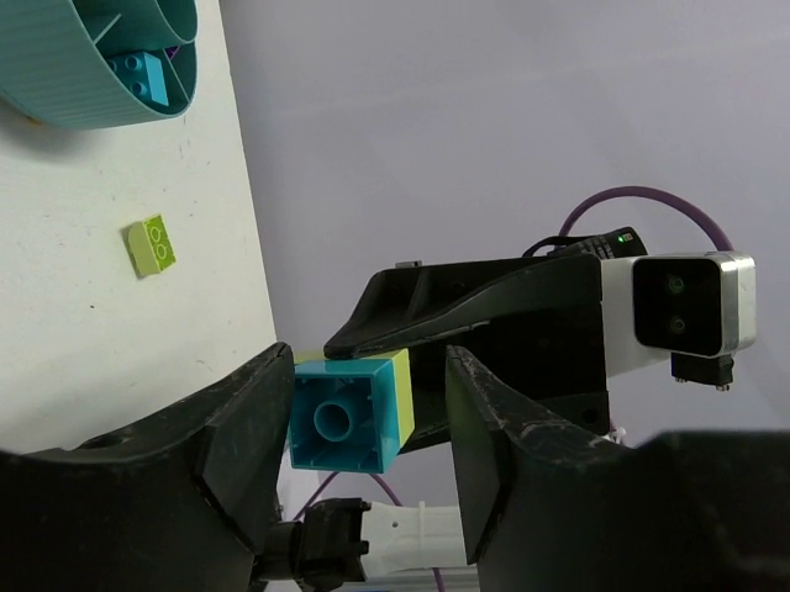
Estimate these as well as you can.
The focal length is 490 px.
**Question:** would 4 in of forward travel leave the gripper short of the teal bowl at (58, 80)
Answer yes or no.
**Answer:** yes

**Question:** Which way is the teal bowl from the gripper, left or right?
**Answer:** left

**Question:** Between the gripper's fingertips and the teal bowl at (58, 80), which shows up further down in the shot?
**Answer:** the gripper's fingertips

